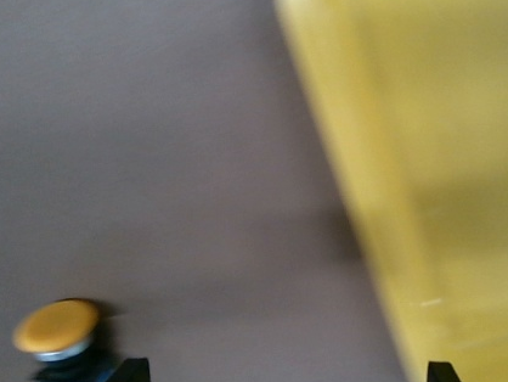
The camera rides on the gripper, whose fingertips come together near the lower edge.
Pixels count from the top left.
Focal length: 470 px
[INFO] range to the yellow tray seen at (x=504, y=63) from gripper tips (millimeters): 160
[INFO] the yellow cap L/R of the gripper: left
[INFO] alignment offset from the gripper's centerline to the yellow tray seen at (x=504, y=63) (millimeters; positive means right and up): (93, 116)
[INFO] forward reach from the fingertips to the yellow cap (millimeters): 101
